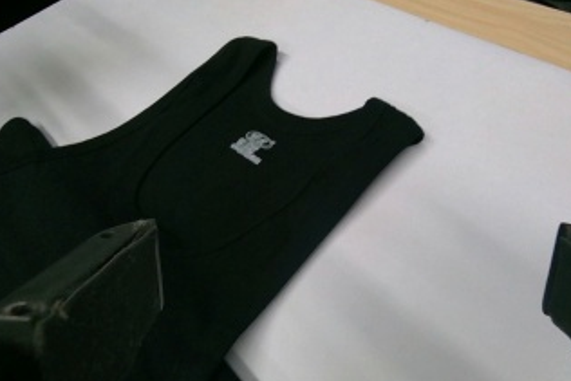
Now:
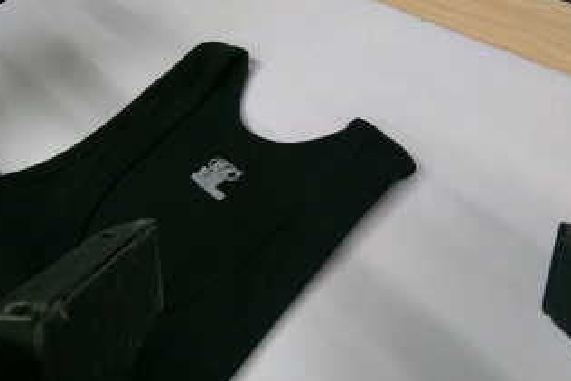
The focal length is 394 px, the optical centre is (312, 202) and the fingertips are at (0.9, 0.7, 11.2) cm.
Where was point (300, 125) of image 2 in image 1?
[324, 103]
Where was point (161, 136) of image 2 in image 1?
[203, 114]
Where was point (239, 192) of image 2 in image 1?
[273, 157]
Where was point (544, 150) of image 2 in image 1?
[532, 122]
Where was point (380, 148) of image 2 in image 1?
[392, 122]
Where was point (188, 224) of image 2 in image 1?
[230, 183]
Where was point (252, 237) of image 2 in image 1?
[285, 192]
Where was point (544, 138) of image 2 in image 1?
[532, 112]
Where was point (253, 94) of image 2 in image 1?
[282, 80]
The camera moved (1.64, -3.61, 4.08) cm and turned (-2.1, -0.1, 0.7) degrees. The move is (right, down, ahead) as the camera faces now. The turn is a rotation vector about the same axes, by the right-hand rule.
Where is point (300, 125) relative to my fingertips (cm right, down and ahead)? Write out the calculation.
Same point in image 1: (324, 103)
Lens distortion: small
Corrected for the turn = (324, 103) rotated by (2.1, 0.1, -0.7) degrees = (324, 87)
Disparity in y = 87 - 125 = -38 px
Pixels from centre = 87 - 202 = -115 px
Depth = (focal length * move down - pixels from centre * move ahead) / disparity = (394 * (-3.61) - (-115) * 4.08) / (-38) = (-1422.34 - (-469.2)) / (-38) = -953.14 / (-38) = 25.1 cm
Right of the camera = (x - centre x) * depth / focal length = (300 - 312) * 25.1 / 394 = -0.8 cm
Down from the camera = (y - centre y) * depth / focal length = (125 - 202) * 25.1 / 394 = -4.9 cm
From the fingertips = (right, down, depth) - fingertips = (-0.8, -4.9, 25.1) - (0.9, 0.7, 11.2) = (-1.7, -5.6, 13.9) cm
Would the fingertips close on that exact spot? no
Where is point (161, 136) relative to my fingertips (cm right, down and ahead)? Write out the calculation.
Same point in image 1: (203, 114)
Lens distortion: small
Corrected for the turn = (203, 114) rotated by (2.1, 0.1, -0.7) degrees = (202, 100)
Disparity in x = 202 - 161 = 41 px
Pixels from centre = 202 - 312 = -110 px
Depth = (focal length * move right - pixels from centre * move ahead) / disparity = (394 * 1.64 - (-110) * 4.08) / 41 = (646.16 - (-448.8)) / 41 = 1094.96 / 41 = 26.7 cm
Right of the camera = (x - centre x) * depth / focal length = (161 - 312) * 26.7 / 394 = -10.2 cm
Down from the camera = (y - centre y) * depth / focal length = (136 - 202) * 26.7 / 394 = -4.5 cm
From the fingertips = (right, down, depth) - fingertips = (-10.2, -4.5, 26.7) - (0.9, 0.7, 11.2) = (-11.1, -5.2, 15.5) cm
Would the fingertips close on that exact spot? no
